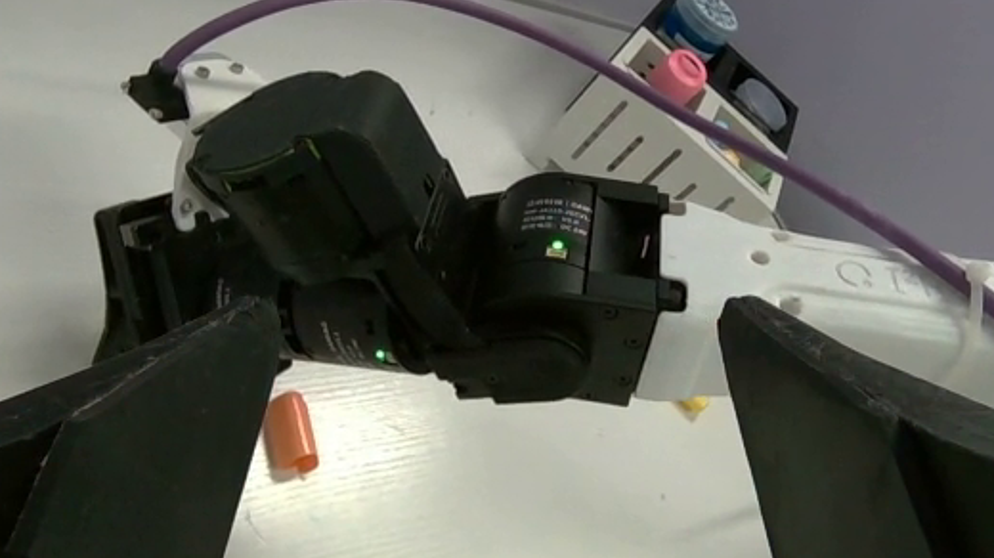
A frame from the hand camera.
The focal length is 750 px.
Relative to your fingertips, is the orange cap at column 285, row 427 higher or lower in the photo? lower
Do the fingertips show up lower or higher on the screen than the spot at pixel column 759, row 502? higher
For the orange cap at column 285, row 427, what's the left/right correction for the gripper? 0.127 meters left
